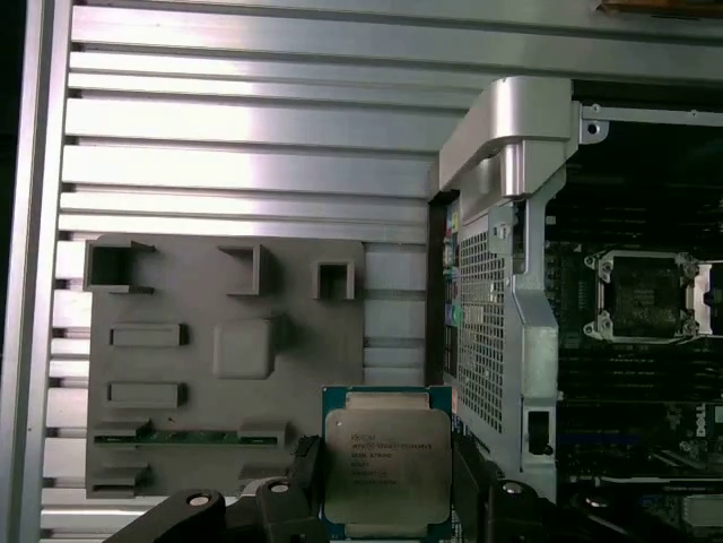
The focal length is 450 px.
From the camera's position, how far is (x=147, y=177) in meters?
0.369

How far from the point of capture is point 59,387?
0.360 metres

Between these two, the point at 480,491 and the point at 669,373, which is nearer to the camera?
the point at 480,491

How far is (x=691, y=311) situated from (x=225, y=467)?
1.311 ft

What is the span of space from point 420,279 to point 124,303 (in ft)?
0.792

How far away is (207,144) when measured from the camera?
0.373 m

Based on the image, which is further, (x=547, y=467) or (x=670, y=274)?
(x=670, y=274)

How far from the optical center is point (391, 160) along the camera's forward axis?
37.9 cm

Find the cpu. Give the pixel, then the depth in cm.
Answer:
(389, 468), 15.0 cm

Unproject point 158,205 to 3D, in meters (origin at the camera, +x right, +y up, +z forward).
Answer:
(-0.167, 0.060, 0.369)

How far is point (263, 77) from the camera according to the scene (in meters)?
0.377

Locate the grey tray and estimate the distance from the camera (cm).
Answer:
(226, 338), 22.4 cm

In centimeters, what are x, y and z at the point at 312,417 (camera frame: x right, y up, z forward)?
(-3.8, -11.3, 36.1)

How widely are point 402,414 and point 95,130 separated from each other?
36.1 centimetres

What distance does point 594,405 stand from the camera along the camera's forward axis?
359 millimetres

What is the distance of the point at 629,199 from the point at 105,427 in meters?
0.452

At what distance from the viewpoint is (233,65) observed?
0.376m

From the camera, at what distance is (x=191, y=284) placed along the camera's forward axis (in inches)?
14.22

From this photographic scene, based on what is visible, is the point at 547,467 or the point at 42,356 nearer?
the point at 547,467
